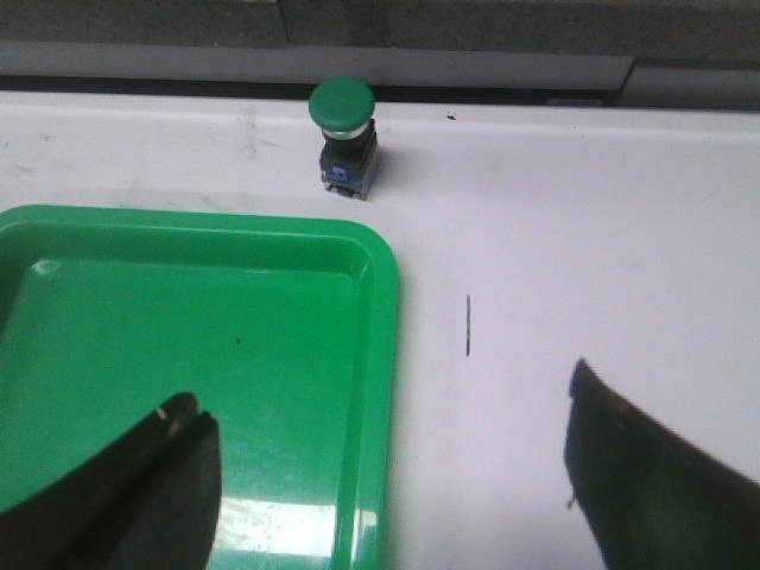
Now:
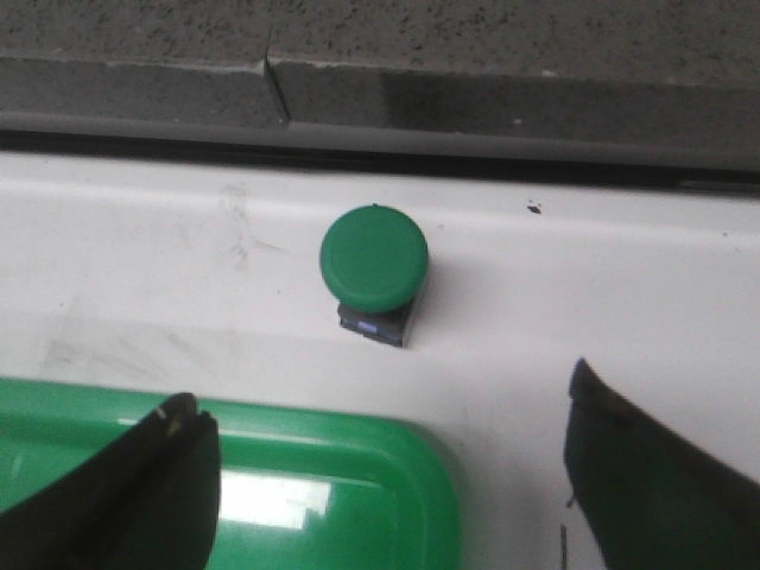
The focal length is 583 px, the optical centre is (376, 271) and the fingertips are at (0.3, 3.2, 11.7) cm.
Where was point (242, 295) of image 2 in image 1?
[253, 173]
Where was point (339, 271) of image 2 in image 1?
[320, 108]
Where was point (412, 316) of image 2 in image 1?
[370, 176]
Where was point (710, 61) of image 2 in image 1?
out of view
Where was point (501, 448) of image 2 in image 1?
[427, 253]
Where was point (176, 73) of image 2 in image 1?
[221, 3]
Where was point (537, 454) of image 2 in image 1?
[451, 256]
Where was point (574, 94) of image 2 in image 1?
[458, 10]
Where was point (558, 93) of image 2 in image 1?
[449, 9]
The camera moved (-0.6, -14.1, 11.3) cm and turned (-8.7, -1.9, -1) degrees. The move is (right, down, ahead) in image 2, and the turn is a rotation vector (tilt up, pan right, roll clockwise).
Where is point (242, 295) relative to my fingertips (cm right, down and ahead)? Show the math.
Same point in image 1: (253, 173)
Lens distortion: small
Corrected for the turn = (253, 173) rotated by (8.7, 1.9, 1) degrees = (271, 78)
Parallax in y = 78 - 295 = -217 px
Pixels from centre = 78 - 271 = -193 px
Depth = (focal length * move down - pixels from centre * move ahead) / parallax = (583 * (-14.1) - (-193) * 11.3) / (-217) = (-8220.3 - (-2180.9)) / (-217) = -6039.4 / (-217) = 27.8 cm
Right of the camera = (x - centre x) * depth / focal length = (242 - 376) * 27.8 / 583 = -6.4 cm
Down from the camera = (y - centre y) * depth / focal length = (295 - 271) * 27.8 / 583 = 1.1 cm
From the fingertips = (right, down, depth) - fingertips = (-6.4, 1.1, 27.8) - (0.3, 3.2, 11.7) = (-6.7, -2.1, 16.1) cm
If I closed now, would that point be between the fingertips? no
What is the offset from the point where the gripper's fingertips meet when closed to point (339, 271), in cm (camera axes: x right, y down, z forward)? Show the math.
Same point in image 1: (320, 108)
Lens distortion: small
Corrected for the turn = (320, 108) rotated by (8.7, 1.9, 1) degrees = (341, 7)
Parallax in y = 7 - 271 = -264 px
Pixels from centre = 7 - 271 = -264 px
Depth = (focal length * move down - pixels from centre * move ahead) / parallax = (583 * (-14.1) - (-264) * 11.3) / (-264) = (-8220.3 - (-2983.2)) / (-264) = -5237.1 / (-264) = 19.8 cm
Right of the camera = (x - centre x) * depth / focal length = (339 - 376) * 19.8 / 583 = -1.3 cm
Down from the camera = (y - centre y) * depth / focal length = (271 - 271) * 19.8 / 583 = 0.0 cm
From the fingertips = (right, down, depth) - fingertips = (-1.3, 0.0, 19.8) - (0.3, 3.2, 11.7) = (-1.6, -3.2, 8.1) cm
If I closed now, would that point be between the fingertips? no
